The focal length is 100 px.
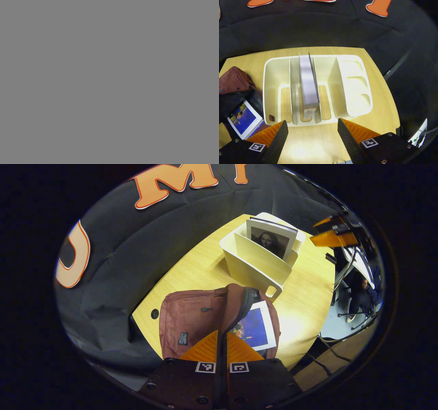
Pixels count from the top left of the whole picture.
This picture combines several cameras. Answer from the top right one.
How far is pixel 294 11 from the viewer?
0.931 feet

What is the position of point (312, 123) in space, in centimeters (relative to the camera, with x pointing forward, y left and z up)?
(35.9, 5.9, -19.2)

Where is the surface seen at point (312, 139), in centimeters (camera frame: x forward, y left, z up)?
(32.0, 4.8, -25.9)

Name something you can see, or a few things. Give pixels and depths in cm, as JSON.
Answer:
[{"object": "schoolbag", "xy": [230, 83], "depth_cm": 26.5}, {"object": "upright book", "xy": [309, 88], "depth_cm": 19.7}, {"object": "bookshelf", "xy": [353, 92], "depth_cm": 30.1}, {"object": "blue book", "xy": [245, 119], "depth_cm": 23.9}]

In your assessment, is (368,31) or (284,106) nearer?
(284,106)

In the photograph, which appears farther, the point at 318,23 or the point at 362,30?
the point at 362,30

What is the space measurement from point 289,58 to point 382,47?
747 mm

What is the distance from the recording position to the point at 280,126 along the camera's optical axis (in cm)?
11.1

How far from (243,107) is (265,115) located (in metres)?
0.158

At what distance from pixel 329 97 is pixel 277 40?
45.0cm

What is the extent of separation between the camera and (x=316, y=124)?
0.358 m

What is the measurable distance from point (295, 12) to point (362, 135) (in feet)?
1.574

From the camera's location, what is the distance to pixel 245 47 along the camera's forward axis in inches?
15.63

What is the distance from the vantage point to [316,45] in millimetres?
604

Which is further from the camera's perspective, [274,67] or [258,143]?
[274,67]

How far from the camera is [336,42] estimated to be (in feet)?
1.939

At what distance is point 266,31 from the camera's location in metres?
0.348

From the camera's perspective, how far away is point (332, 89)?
410 millimetres
